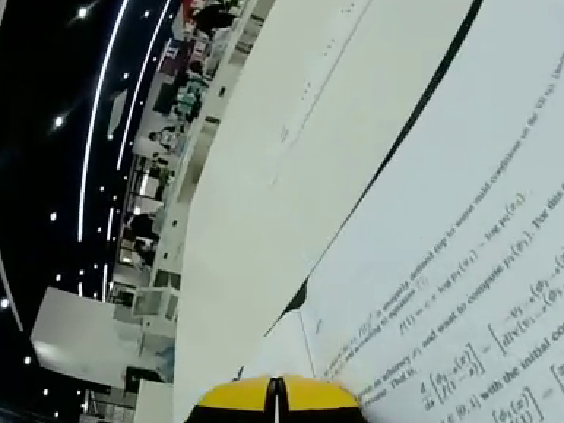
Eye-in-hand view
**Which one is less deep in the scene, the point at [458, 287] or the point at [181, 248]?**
The point at [458, 287] is closer to the camera.

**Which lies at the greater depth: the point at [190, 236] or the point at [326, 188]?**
My answer is the point at [190, 236].

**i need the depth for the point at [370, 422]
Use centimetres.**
About 7.7 centimetres from the camera.

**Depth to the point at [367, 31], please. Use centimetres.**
Looks like 17.0 centimetres.

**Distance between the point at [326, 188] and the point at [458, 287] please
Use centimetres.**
Estimated: 10.7 centimetres.

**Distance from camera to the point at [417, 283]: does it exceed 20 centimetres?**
No.

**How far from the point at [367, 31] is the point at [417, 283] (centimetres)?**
Somewhere around 16.3 centimetres.

